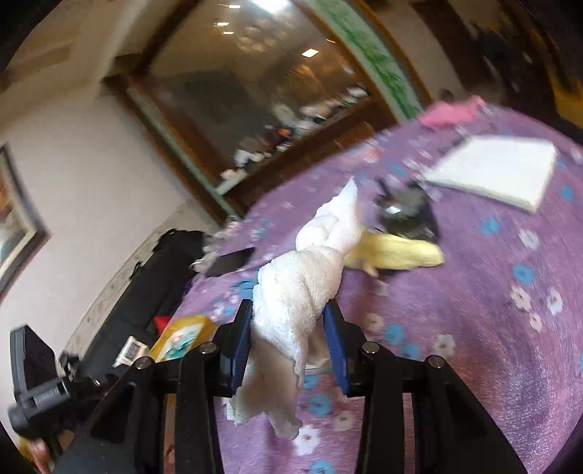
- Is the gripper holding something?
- Yes, it is holding a bunched-up white cloth.
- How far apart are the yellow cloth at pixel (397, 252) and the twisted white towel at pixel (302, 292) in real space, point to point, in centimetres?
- 11.7 centimetres
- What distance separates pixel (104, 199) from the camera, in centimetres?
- 120.4 centimetres
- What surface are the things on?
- A purple floral-patterned cover
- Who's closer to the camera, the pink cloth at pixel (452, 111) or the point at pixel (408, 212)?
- the point at pixel (408, 212)
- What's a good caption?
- Gripper lifting a crumpled white cloth
